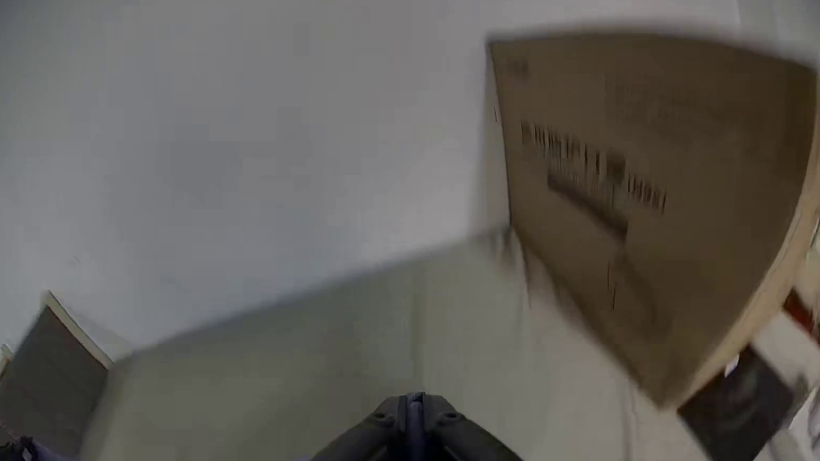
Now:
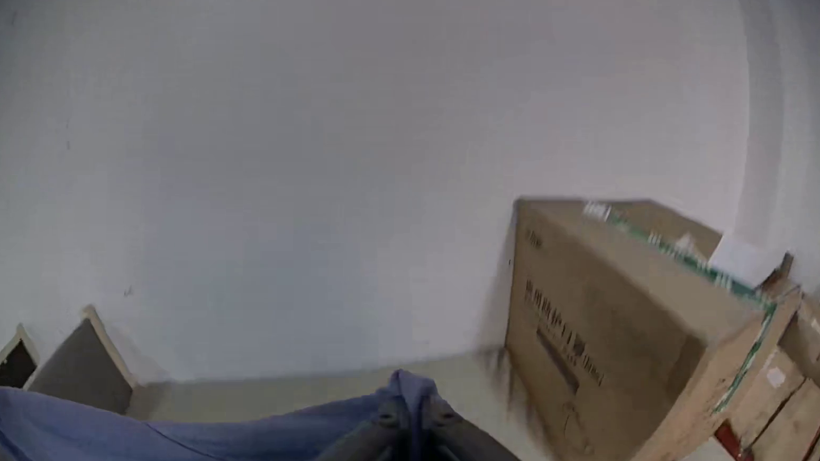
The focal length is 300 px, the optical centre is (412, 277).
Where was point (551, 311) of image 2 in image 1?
[562, 142]
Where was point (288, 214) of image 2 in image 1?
[205, 96]
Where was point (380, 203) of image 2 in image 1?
[311, 53]
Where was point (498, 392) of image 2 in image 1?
[511, 277]
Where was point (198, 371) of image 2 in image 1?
[159, 328]
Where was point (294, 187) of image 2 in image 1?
[208, 63]
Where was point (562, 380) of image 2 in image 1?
[599, 230]
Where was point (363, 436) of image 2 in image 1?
on the gripper
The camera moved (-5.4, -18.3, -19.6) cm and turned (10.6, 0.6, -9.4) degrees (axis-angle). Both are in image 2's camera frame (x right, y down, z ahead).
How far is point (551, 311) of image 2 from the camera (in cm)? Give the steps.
In image 1: (562, 142)
Lens distortion: too large to triangulate
Depth by eye ~ 63.9 cm
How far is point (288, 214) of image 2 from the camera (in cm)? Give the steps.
In image 1: (205, 96)
Lens distortion: too large to triangulate
Depth by eye ~ 69.6 cm
